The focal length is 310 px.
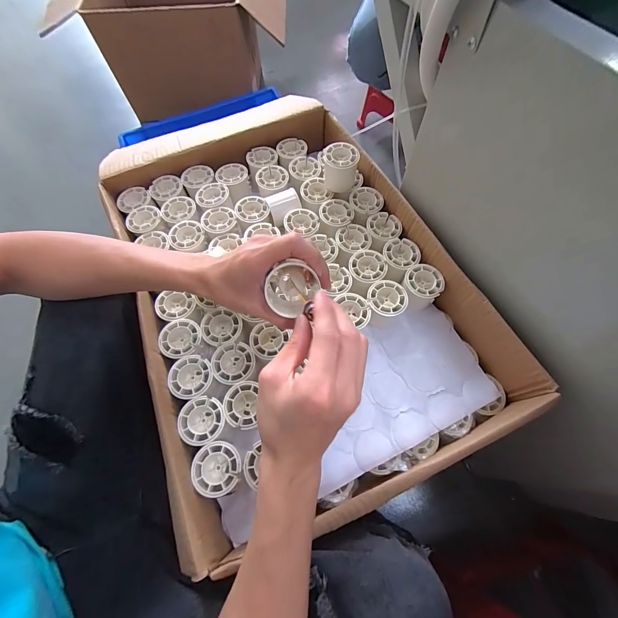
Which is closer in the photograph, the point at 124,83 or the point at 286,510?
the point at 286,510

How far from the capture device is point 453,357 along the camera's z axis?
1.451ft

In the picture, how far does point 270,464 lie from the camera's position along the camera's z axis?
0.788 ft

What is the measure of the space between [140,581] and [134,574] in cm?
1.1

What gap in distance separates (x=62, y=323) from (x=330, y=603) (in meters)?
0.406

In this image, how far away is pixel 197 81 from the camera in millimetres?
1265

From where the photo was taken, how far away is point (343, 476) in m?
0.379

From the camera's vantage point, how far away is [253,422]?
14.29 inches

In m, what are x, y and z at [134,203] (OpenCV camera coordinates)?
(-0.294, -0.177, 0.516)

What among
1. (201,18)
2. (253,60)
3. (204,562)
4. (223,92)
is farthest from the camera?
(223,92)

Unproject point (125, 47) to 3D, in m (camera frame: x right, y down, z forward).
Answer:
(-0.654, -0.931, 1.093)

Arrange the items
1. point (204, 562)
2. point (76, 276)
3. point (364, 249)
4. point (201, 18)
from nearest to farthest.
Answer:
point (204, 562)
point (76, 276)
point (364, 249)
point (201, 18)

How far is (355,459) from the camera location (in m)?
0.390

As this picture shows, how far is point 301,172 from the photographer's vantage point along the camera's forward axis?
54.2cm

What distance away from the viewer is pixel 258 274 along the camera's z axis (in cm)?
28.5

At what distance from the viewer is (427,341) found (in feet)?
1.489

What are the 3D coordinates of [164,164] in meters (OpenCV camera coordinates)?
(-0.245, -0.245, 0.521)

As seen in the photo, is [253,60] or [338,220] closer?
[338,220]

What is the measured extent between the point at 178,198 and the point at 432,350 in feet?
1.536

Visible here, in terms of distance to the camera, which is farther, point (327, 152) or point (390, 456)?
point (327, 152)

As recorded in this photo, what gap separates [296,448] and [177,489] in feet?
0.576

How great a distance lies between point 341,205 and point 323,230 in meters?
0.059

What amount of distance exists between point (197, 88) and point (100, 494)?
4.887 ft
